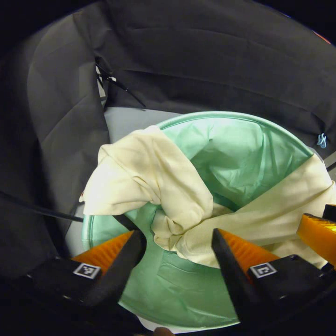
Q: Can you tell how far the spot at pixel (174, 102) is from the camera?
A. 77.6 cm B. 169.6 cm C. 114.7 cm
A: A
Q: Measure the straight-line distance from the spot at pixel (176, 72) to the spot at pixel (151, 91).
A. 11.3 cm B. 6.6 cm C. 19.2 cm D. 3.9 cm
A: C
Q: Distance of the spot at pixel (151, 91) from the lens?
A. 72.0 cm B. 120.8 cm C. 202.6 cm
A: A
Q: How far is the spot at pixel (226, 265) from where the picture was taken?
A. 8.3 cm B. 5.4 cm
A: A
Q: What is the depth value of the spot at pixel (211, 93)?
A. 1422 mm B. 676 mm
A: B
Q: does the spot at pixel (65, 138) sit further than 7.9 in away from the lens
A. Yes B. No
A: A
